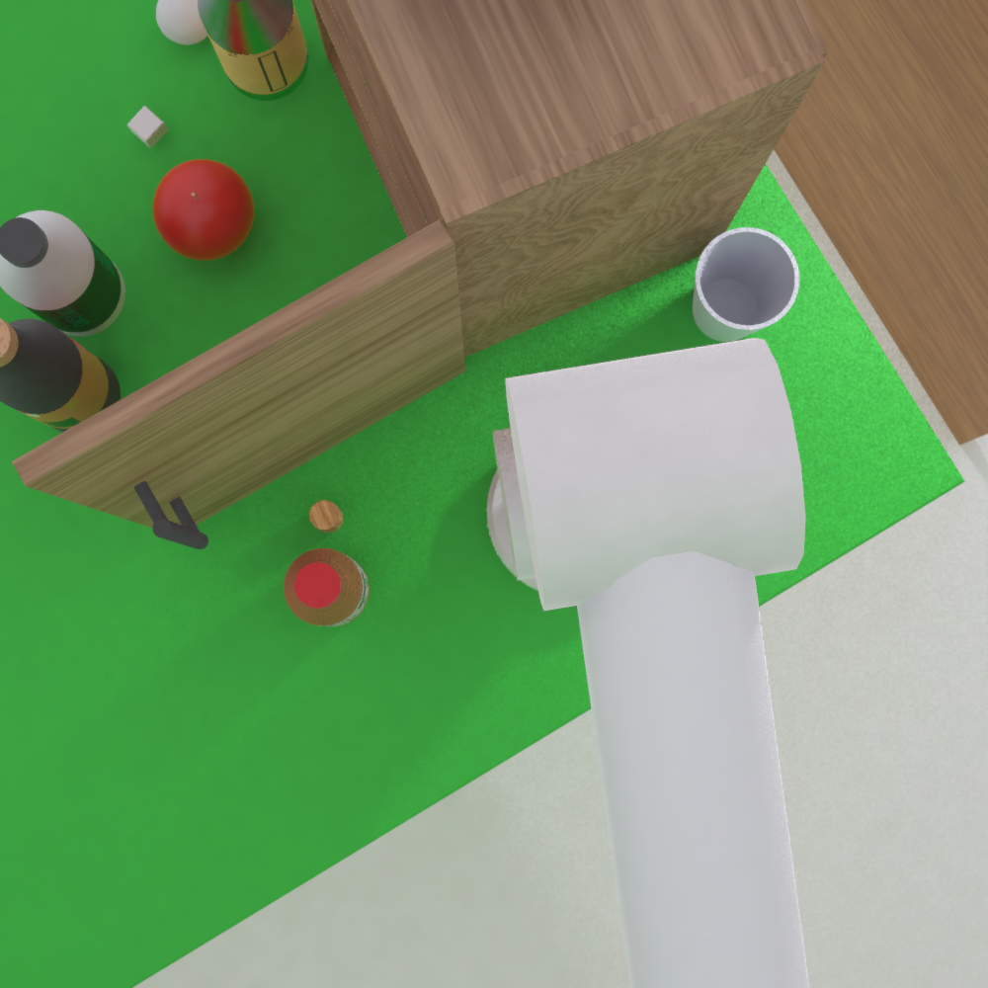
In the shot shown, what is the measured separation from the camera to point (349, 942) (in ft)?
6.304

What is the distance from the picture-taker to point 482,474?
1222mm

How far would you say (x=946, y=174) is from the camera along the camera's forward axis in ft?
5.164

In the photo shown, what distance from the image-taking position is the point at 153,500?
96.1cm

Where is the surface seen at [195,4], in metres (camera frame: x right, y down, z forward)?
(-0.216, -0.354, 1.210)

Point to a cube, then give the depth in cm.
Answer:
[147,126], 122.4 cm

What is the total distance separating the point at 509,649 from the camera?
1211 mm

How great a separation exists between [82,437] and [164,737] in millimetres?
439

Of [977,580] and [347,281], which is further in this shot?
[977,580]

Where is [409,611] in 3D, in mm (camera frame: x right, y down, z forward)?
(-61, 85, 1213)

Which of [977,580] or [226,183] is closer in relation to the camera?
[226,183]

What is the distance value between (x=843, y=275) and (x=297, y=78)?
0.942 meters

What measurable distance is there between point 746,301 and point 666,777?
25.59 inches

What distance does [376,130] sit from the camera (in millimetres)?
1101

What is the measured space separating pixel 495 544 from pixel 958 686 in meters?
0.953

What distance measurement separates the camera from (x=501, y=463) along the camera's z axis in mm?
1001

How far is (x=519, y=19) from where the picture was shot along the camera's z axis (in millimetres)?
837

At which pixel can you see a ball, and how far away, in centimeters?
(181, 21), 121.0 centimeters

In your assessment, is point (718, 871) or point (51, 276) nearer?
point (718, 871)
